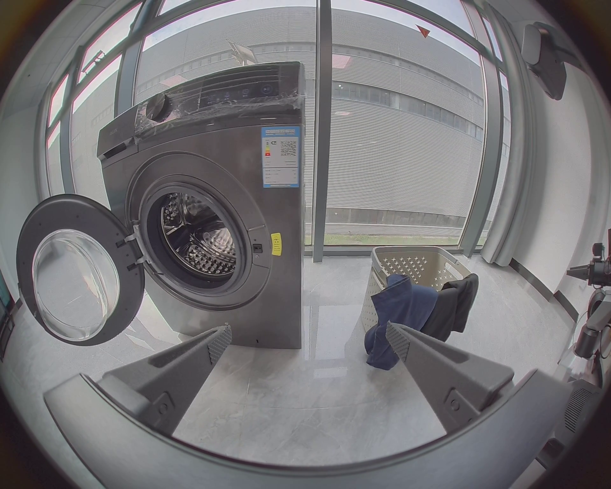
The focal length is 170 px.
<question>camera to the blue garment at [397, 312] distance pls</question>
<answer>The depth is 0.383 meters.</answer>
<question>farther from camera: pixel [238, 166] or pixel [248, 232]?</question>
<answer>Probably pixel [248, 232].</answer>
<question>depth of pixel [393, 205]</question>
<answer>Pixel [393, 205] sits about 1.135 meters away.</answer>
<question>What depth would a depth sensor at the camera report for pixel [386, 208]?</question>
<answer>Somewhere near 1.148 meters.</answer>
